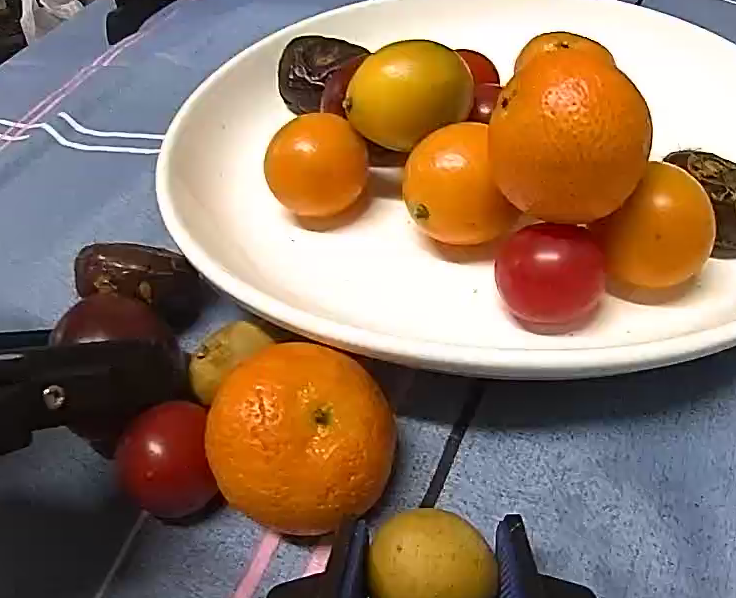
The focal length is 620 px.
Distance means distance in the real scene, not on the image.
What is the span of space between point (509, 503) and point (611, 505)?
2.5cm

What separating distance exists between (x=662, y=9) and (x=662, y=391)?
32.6cm

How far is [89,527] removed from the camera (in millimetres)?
151

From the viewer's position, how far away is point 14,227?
267 mm

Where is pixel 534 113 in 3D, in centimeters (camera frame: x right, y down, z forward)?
(3.8, -4.5, 13.7)

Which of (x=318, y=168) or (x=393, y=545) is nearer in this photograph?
(x=393, y=545)

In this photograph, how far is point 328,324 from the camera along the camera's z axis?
0.459 ft

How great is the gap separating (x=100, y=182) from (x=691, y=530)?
0.923 ft

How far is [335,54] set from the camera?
26.1 cm

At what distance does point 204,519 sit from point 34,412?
0.182ft

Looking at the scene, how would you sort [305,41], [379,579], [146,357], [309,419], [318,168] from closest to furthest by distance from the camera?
[379,579], [309,419], [146,357], [318,168], [305,41]

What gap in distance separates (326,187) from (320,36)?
111 mm

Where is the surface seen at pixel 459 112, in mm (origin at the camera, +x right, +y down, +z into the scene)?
(28, -60, 188)

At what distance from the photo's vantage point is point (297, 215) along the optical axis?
217 millimetres

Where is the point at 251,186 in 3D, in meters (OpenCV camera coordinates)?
(-0.045, -0.043, 0.230)

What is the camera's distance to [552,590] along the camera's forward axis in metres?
0.087

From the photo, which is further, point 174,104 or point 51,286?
point 174,104

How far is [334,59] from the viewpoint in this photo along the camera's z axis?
25.9 centimetres

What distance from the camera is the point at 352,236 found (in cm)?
20.6

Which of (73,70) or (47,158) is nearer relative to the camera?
(47,158)

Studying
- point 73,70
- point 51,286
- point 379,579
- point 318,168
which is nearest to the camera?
point 379,579

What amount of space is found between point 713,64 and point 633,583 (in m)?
0.234

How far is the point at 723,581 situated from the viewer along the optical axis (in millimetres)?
114
